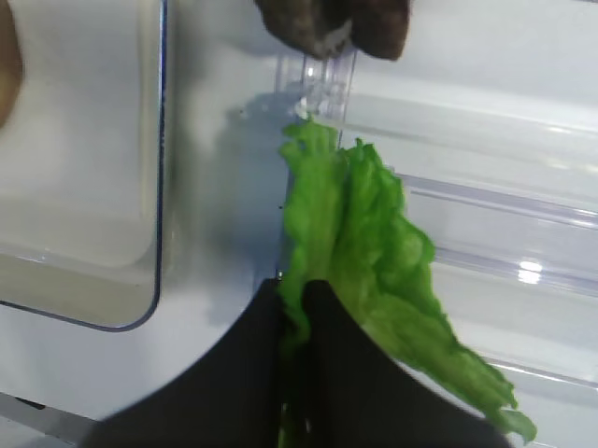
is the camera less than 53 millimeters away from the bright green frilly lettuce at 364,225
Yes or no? no
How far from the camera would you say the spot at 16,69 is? approximately 194 millimeters
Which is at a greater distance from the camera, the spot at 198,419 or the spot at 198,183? the spot at 198,183
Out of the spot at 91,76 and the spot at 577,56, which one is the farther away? the spot at 91,76
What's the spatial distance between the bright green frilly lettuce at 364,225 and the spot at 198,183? approximately 104 millimeters
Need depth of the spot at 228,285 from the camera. approximately 222 millimeters
